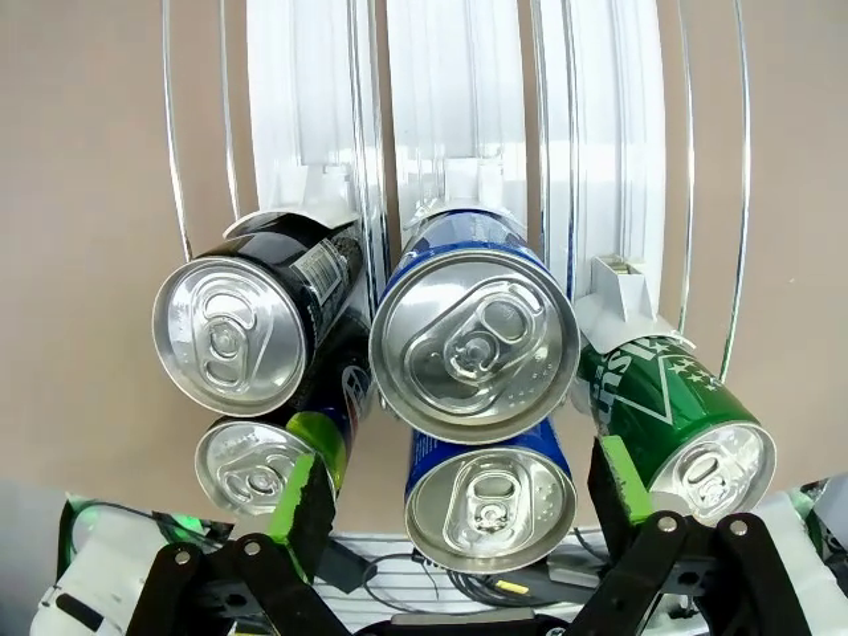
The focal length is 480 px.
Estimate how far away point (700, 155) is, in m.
0.222
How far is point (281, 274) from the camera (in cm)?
13.4
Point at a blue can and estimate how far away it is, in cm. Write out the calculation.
Position in the image: (475, 343)
Endpoints: (385, 293), (575, 368)
Span in the image = sqrt((575 - 385)^2 + (368 - 293)^2) = 204 px
Physical span: about 5.1 cm
Distance from the camera = focal length * physical span / span in the image = 480 * 5.1 / 204 = 12.0 cm
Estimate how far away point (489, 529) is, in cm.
13.3
